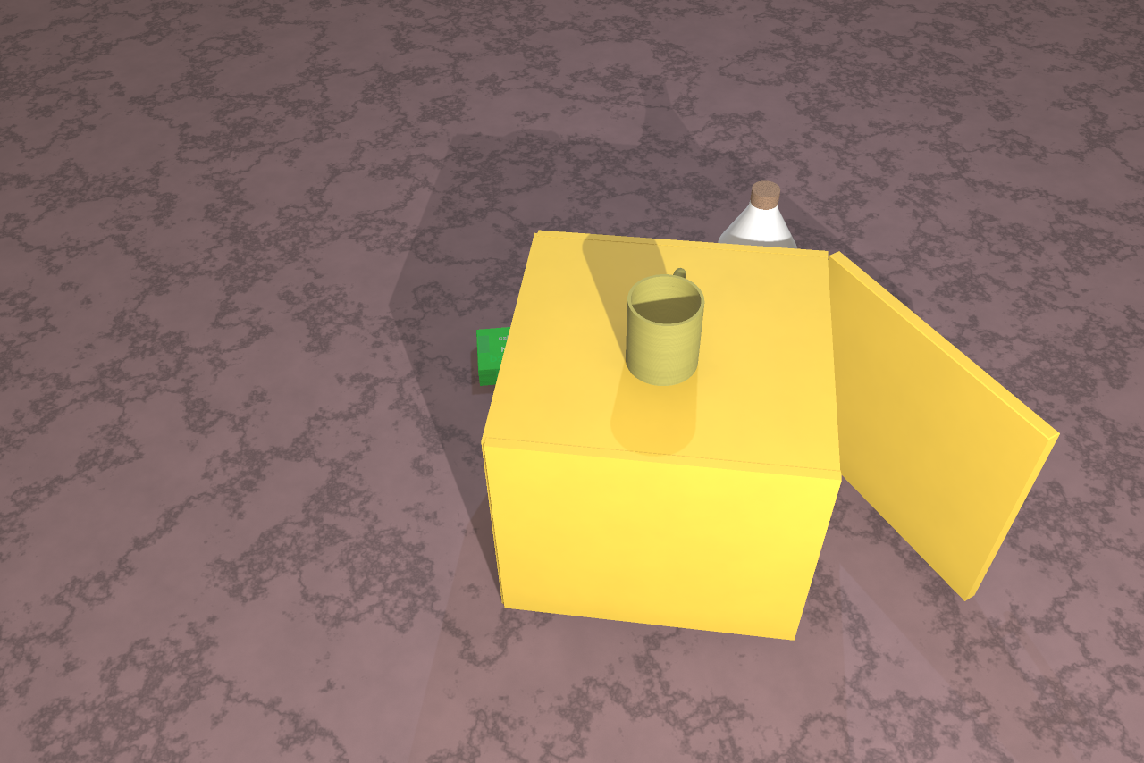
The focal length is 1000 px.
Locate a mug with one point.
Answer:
(664,343)

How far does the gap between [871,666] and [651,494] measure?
1.079ft

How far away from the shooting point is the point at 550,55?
1.867m

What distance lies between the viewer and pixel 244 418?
1.263 meters

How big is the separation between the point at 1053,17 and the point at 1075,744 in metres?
1.506

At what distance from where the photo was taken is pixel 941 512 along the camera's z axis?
104.1 cm

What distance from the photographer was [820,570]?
3.601 ft

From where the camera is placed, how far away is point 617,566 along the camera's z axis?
98.4 cm

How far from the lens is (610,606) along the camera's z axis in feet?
3.412

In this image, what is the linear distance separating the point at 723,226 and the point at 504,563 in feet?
2.361

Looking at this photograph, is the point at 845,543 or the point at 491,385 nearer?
the point at 845,543

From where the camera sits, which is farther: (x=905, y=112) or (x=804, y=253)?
(x=905, y=112)

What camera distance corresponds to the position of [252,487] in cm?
118.8

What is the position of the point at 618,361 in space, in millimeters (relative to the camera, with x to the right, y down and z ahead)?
(43, -19, 940)

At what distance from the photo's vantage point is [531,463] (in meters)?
0.881

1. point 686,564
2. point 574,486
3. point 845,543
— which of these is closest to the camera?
point 574,486

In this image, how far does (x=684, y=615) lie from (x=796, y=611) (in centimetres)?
11.5

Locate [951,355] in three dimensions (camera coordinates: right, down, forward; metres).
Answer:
(0.357, -0.025, 0.939)
